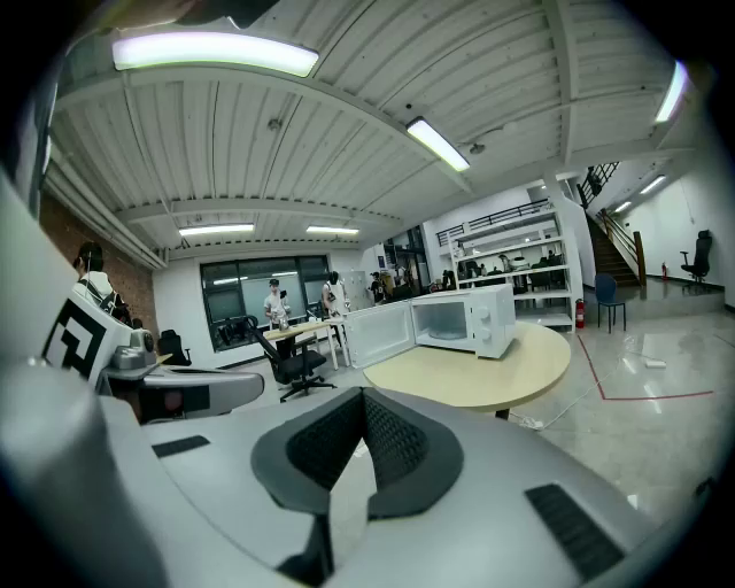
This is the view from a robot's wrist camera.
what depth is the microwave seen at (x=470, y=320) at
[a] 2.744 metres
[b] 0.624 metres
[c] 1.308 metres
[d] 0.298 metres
[b] 0.624 metres

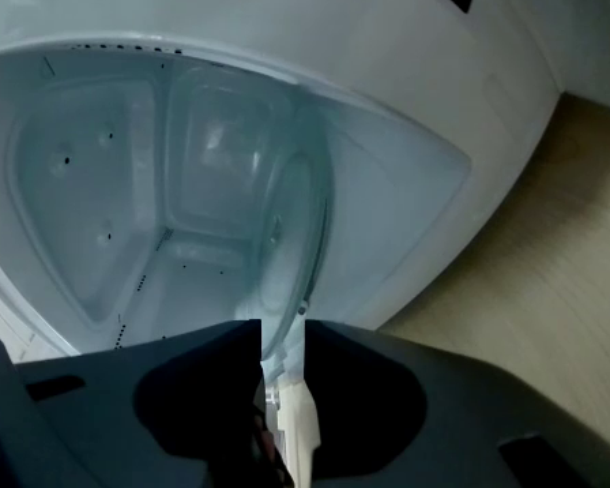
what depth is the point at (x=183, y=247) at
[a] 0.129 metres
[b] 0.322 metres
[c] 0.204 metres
[b] 0.322 metres

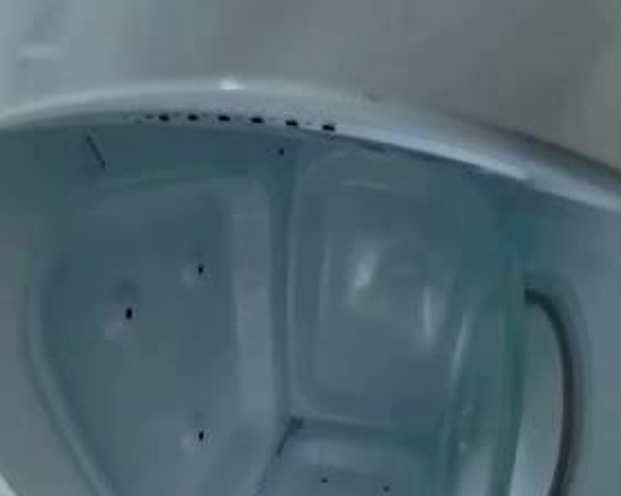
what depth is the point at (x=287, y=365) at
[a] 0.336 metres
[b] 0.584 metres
[a] 0.336 metres

